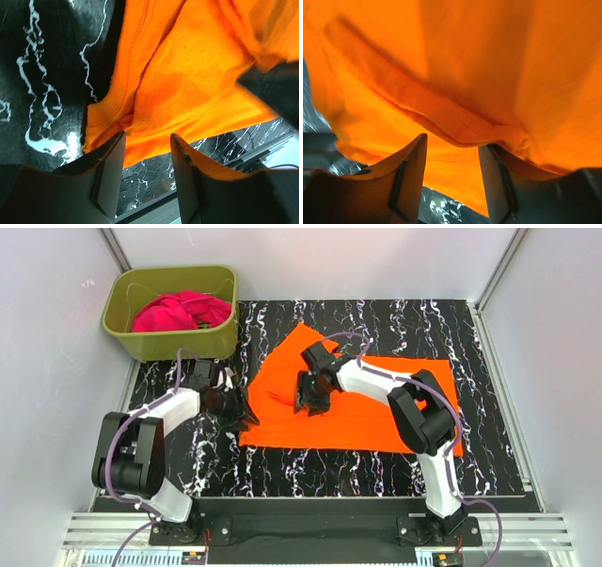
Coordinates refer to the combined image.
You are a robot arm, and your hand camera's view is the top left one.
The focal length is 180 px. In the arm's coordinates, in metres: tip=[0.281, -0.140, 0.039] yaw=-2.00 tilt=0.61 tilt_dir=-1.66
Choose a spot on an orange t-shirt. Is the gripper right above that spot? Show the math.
Orange t-shirt: at (186, 84)
Going straight down, the gripper lands at: (137, 126)
Gap right in the image: about 0.055 m
Gap up in the image: about 0.024 m
Image right, in the arm's axes = (cos(yaw), sin(yaw)) = (cos(-2.00), sin(-2.00)) = (-0.416, -0.909)
Image up, in the arm's axes = (-sin(yaw), cos(yaw)) = (0.909, -0.416)
Move = gap right * image right + gap up * image up = 0.055 * (-0.416, -0.909) + 0.024 * (0.909, -0.416) = (-0.001, -0.060) m
Goal = tip + move = (0.281, -0.140) + (-0.001, -0.060) = (0.280, -0.200) m
Length of the move = sqrt((-0.001)^2 + (-0.060)^2) = 0.060 m
Lined up (within 0.02 m)? 0.060 >= 0.02, so no
